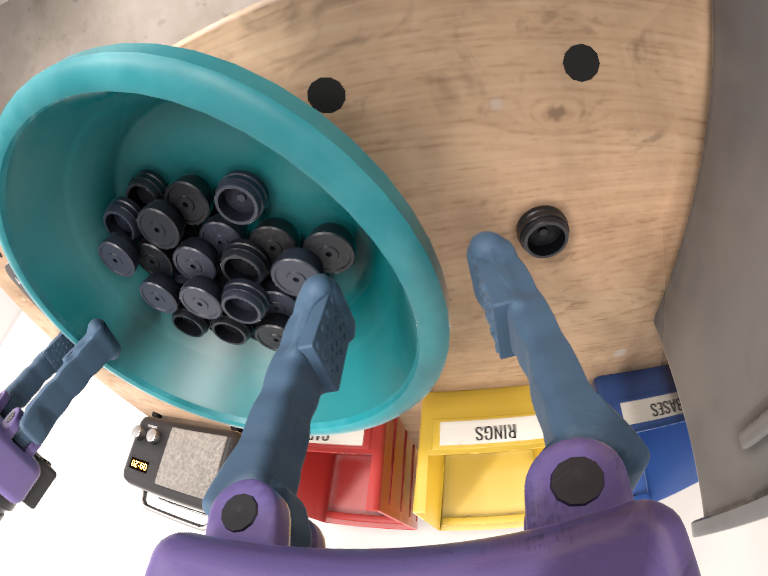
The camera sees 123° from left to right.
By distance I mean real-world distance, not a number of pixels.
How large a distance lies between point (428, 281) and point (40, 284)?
242mm

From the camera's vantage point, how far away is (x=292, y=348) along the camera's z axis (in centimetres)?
10.6

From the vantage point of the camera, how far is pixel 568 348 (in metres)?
0.073

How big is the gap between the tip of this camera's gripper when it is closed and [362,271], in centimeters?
9.8

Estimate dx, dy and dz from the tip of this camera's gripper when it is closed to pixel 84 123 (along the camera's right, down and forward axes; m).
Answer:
(-0.153, -0.079, -0.019)

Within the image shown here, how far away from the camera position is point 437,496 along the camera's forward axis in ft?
1.356

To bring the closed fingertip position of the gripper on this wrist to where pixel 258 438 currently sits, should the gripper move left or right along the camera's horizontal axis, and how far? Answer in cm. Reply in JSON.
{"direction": "left", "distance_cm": 4.0}

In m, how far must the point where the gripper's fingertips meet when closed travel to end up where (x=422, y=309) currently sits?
0.015

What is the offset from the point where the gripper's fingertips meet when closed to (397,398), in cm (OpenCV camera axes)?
(-0.2, 5.8, 4.7)

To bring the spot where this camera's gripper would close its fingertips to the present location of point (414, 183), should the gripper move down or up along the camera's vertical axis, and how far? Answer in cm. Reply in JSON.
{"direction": "up", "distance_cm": 5.5}

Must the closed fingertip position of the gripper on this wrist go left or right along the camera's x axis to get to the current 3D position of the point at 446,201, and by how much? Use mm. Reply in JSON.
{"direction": "right", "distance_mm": 25}

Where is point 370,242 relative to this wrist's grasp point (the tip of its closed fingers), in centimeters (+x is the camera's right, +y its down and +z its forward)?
(-1.7, -2.7, 7.5)

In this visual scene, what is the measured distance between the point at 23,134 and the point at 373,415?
22.9 centimetres

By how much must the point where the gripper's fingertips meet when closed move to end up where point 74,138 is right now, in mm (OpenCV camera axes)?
(-166, -76, -14)

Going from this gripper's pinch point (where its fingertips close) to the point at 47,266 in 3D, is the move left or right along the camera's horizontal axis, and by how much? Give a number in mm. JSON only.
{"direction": "left", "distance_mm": 227}

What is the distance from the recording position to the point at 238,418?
9.80 inches

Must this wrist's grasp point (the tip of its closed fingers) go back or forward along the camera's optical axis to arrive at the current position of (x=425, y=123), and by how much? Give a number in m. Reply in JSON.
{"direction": "forward", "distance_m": 0.021}

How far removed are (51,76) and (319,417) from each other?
0.240 metres

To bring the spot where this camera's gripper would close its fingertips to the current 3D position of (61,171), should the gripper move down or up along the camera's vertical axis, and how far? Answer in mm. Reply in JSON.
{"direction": "up", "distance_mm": 65}

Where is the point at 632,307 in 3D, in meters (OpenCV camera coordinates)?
(0.196, 0.015, 0.235)
